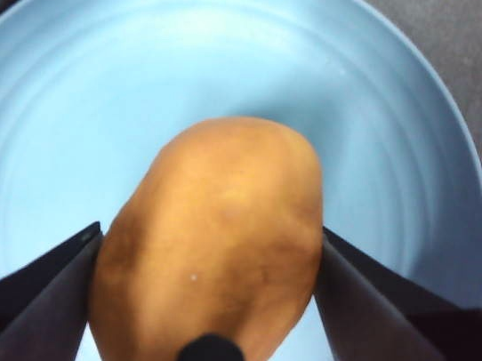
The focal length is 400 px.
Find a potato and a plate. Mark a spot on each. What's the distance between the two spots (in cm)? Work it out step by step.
Potato: at (215, 201), depth ≈ 9.5 cm
Plate: at (180, 50), depth ≈ 16.0 cm
Gap across the image ≈ 5.4 cm
Depth gap = 16.0 - 9.5 = 6.5 cm
Total distance = √(gap across the image² + depth gap²) = √(5.4² + 6.5²) = 8.5 cm
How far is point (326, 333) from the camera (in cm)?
11.3
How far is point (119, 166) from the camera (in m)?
0.157
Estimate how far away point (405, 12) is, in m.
0.165
